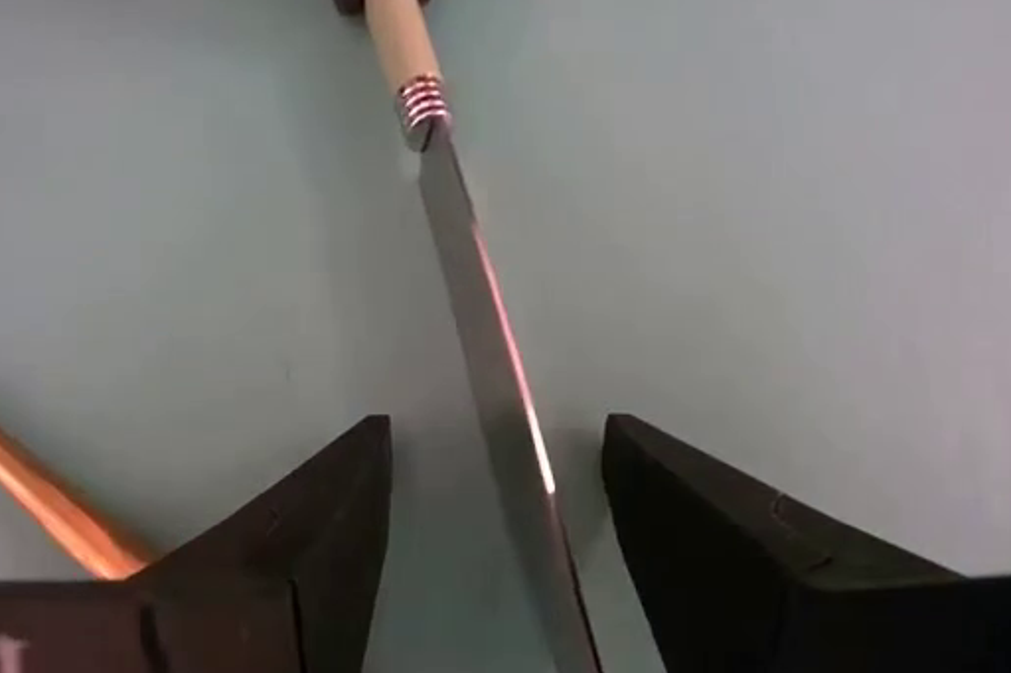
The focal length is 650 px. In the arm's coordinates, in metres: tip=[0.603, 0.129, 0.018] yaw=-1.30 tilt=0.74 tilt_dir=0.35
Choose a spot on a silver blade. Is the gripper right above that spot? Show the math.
Silver blade: pixel (496, 364)
Going straight down, the gripper lands at: (514, 447)
Gap right in the image ≈ -0.003 m
Gap up in the image ≈ 0.012 m
Image right, in the arm's axes = (cos(yaw), sin(yaw)) = (cos(-1.30), sin(-1.30)) = (0.267, -0.964)
Image up, in the arm's axes = (-sin(yaw), cos(yaw)) = (0.964, 0.267)
Move = gap right × image right + gap up × image up = -0.003 × (0.267, -0.964) + 0.012 × (0.964, 0.267) = (0.011, 0.006) m
Target = tip + move = (0.603, 0.129) + (0.011, 0.006) = (0.614, 0.135) m
Distance to move = √(0.011² + 0.006²) = 0.013 m
Lined up (within 0.02 m)? 0.013 < 0.02, so yes
